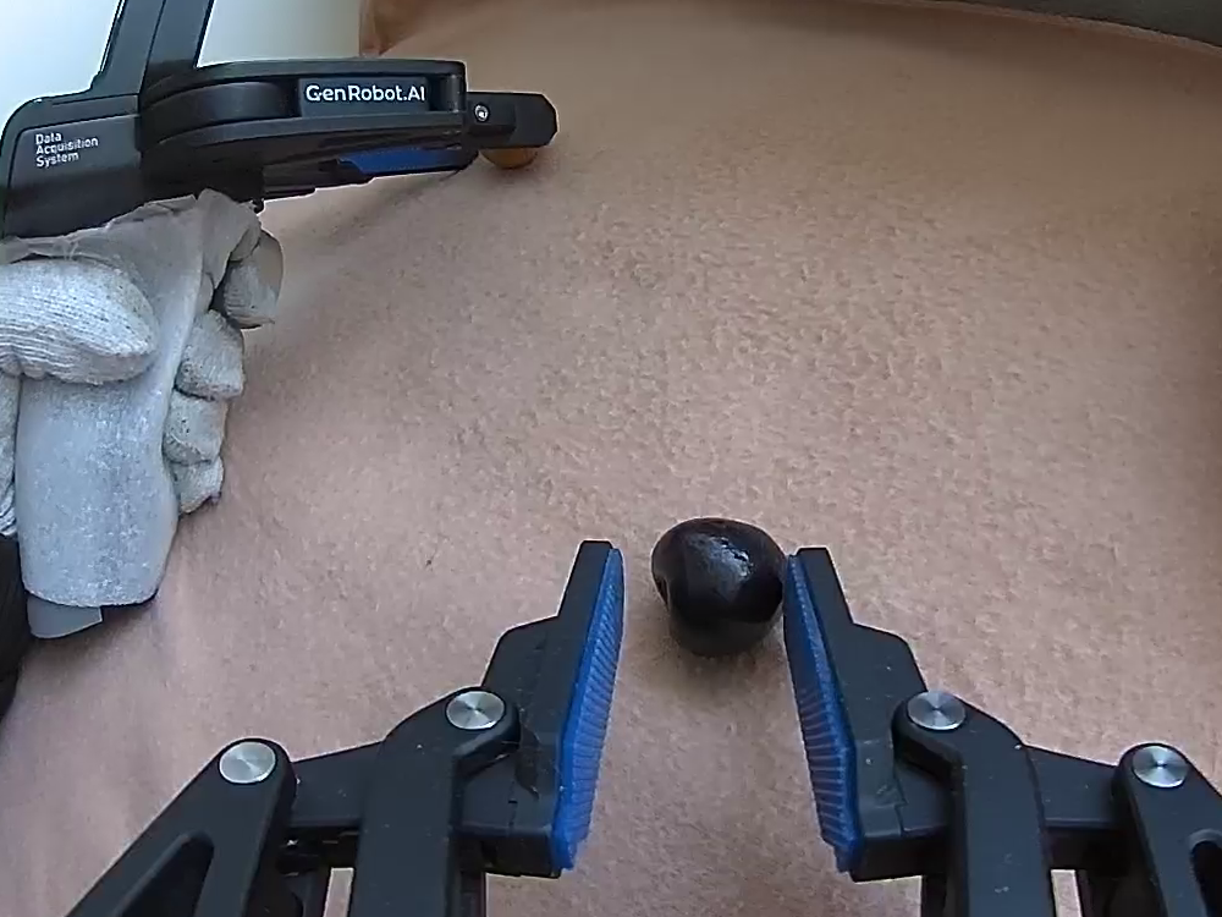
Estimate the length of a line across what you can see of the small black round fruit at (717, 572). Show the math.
Real span ≈ 2.4 cm
Opposite edges: (717, 519), (717, 655)
Apparent span = 655 - 519 = 136 px
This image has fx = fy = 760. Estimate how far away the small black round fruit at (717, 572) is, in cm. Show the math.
Depth = focal length * real span / apparent span = 760 * 2.4 / 136 = 13.4 cm
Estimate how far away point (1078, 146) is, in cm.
19.9
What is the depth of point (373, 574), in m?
0.156
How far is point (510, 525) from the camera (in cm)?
15.9
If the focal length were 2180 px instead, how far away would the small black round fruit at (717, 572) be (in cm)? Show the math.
Depth = focal length * real span / apparent span = 2180 * 2.4 / 136 = 38.5 cm
